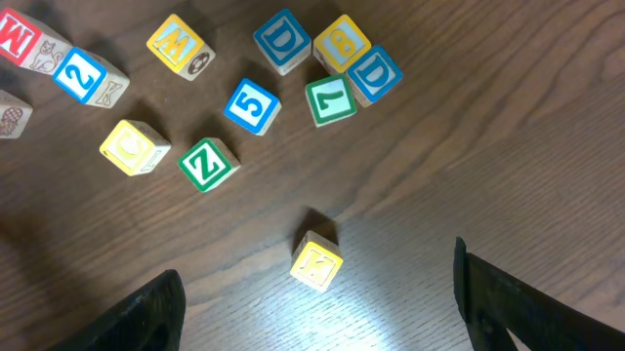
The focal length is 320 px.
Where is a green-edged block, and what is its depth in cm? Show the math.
Pixel: (328, 92)
Endpoints: (310, 106), (352, 92)
Span in the image = sqrt((352 - 310)^2 + (106 - 92)^2) = 44 px
Actual span ≈ 3.1 cm
Depth = focal length * actual span / span in the image = 320 * 3.1 / 44 = 22.5 cm
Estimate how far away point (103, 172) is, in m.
0.256
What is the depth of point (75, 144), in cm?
25.4
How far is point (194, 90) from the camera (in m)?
0.253
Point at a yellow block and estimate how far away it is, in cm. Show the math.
Pixel: (174, 43)
Endpoints: (159, 28), (191, 58)
Span in the image = sqrt((191 - 159)^2 + (58 - 28)^2) = 44 px
Actual span ≈ 3.0 cm
Depth = focal length * actual span / span in the image = 320 * 3.0 / 44 = 21.8 cm
